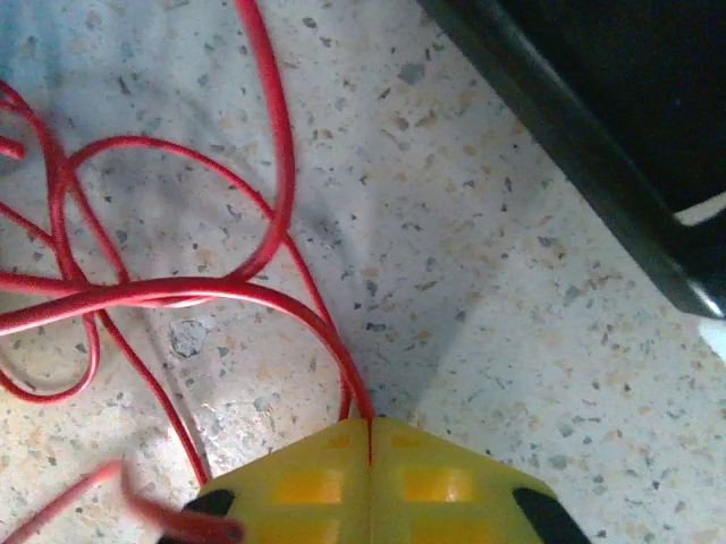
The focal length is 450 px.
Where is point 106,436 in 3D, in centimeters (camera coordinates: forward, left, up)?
(9.8, 5.8, -3.6)

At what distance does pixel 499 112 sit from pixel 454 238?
0.026 metres

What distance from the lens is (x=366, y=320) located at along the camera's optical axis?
9.2 centimetres

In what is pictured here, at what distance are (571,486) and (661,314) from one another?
4.1 centimetres

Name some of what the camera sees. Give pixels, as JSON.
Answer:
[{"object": "red cables", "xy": [171, 295]}]

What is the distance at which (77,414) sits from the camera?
0.322 feet

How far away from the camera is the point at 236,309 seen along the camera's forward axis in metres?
0.094

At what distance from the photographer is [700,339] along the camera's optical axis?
89 mm

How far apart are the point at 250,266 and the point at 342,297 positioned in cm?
2.0

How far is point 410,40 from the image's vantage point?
8.6 centimetres

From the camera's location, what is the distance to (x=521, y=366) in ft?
0.301

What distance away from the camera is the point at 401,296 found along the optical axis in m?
0.092

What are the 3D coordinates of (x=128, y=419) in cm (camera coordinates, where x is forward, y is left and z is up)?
(9.8, 5.2, -3.2)

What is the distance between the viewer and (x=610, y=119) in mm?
54
